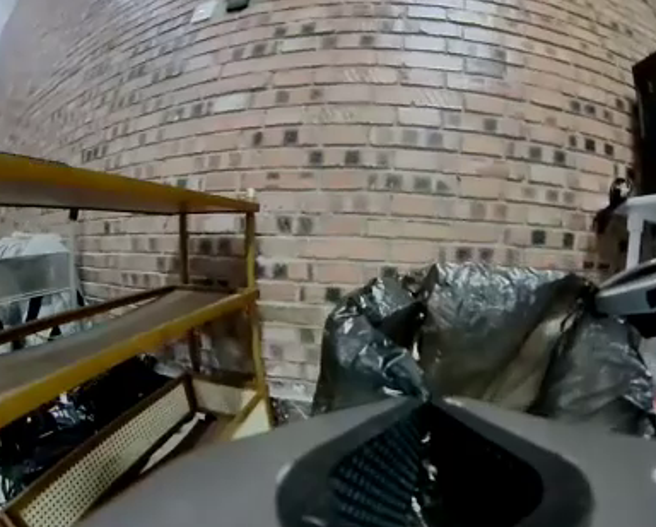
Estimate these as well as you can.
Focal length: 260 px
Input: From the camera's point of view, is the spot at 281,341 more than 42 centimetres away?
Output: yes
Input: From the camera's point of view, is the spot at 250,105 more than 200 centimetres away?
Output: no
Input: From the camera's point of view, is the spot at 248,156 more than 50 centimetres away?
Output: yes
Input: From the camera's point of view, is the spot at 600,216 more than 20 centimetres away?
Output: yes
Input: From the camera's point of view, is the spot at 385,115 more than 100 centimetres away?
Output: no
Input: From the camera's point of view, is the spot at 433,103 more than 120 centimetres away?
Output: no
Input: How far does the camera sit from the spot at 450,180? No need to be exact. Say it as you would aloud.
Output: fifty-nine centimetres
